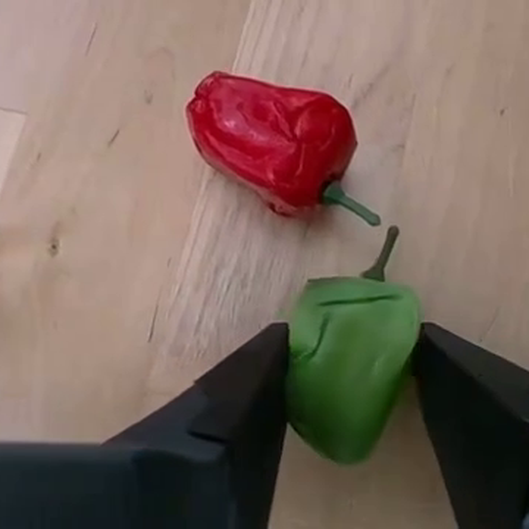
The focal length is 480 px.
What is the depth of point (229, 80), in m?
0.093
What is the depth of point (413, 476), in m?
0.106
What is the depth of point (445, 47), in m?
0.119
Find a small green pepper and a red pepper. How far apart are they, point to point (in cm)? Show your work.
Small green pepper: pixel (348, 366), depth ≈ 9.0 cm
Red pepper: pixel (275, 140), depth ≈ 9.0 cm
Gap in the image plane ≈ 4.5 cm
Depth gap = 9.0 - 9.0 = 0.0 cm
Distance = √(gap in the image plane² + depth gap²) = √(4.5² + 0.0²) = 4.5 cm
